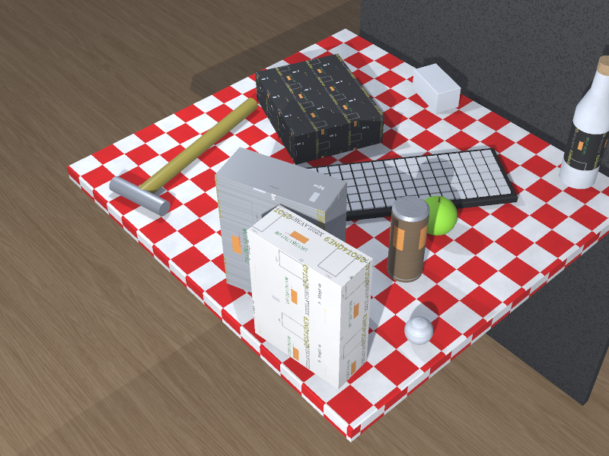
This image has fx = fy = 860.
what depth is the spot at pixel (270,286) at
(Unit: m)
About 1.11 m.

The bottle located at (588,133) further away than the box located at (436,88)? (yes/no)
No.

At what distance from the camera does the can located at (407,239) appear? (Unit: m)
About 1.21 m.

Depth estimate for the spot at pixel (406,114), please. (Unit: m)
About 1.58 m.

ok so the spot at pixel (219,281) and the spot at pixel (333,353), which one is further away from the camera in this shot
The spot at pixel (219,281).

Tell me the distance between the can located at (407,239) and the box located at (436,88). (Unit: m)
About 0.45 m.

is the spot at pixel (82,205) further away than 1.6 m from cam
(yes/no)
Yes.

